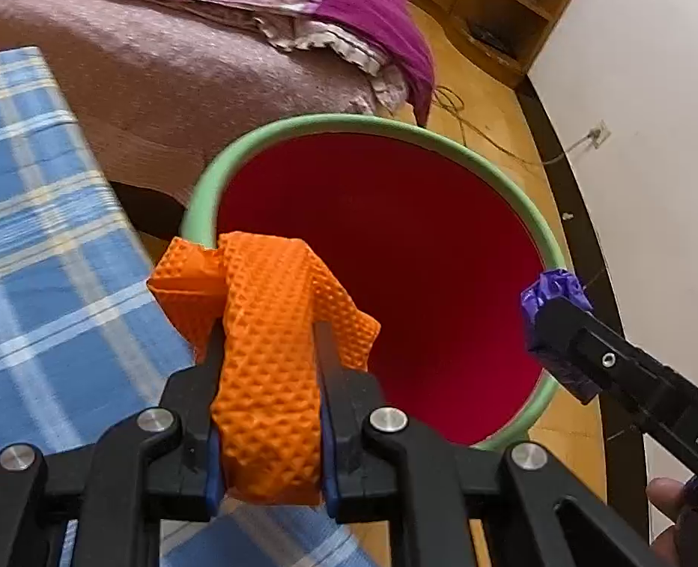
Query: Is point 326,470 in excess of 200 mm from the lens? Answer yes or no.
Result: No
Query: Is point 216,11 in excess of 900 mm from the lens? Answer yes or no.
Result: No
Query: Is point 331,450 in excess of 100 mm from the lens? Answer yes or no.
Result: No
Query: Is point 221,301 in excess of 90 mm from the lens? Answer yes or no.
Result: Yes
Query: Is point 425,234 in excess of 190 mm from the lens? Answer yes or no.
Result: Yes
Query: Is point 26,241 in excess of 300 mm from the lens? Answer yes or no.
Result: No
